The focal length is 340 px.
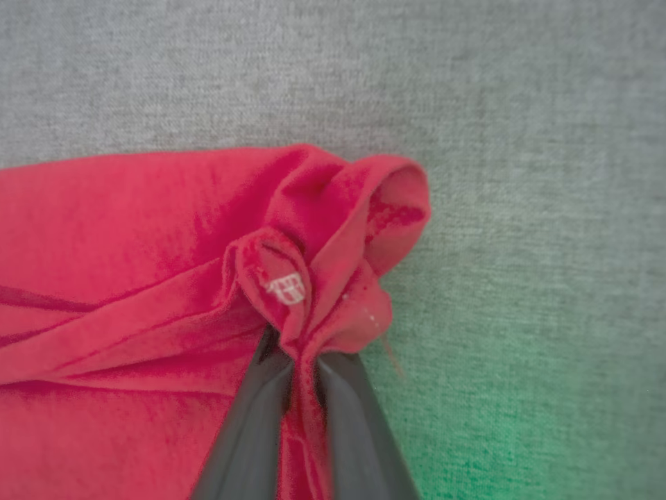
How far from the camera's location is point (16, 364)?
9.3 cm

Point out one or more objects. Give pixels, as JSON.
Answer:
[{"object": "garment", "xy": [297, 277]}]

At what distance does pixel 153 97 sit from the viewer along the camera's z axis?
0.101 metres

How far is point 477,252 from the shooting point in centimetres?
9.4

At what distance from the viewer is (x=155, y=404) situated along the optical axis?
93 mm

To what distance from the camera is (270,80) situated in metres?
0.098

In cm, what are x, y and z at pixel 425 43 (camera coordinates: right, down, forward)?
(2.5, -5.6, 9.5)

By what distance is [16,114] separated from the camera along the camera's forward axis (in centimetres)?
10.6

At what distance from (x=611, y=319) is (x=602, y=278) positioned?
0.010 metres

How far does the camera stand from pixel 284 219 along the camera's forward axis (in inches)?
3.32

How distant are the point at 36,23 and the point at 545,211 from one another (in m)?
0.173

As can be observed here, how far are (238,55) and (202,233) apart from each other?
55 millimetres

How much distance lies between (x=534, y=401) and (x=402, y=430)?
1.35 inches

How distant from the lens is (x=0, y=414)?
0.317 ft

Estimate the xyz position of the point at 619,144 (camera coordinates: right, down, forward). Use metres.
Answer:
(0.071, -0.026, 0.091)
